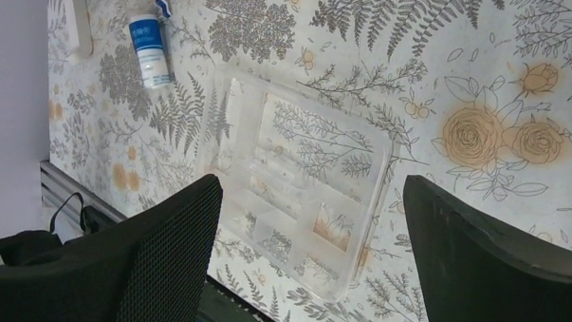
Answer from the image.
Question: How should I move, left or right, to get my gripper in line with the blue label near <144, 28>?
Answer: Left

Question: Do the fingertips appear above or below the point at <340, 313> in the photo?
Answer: Above

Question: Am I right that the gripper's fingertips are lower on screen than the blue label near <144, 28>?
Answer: Yes

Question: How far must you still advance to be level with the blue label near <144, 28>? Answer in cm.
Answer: 30.1 centimeters

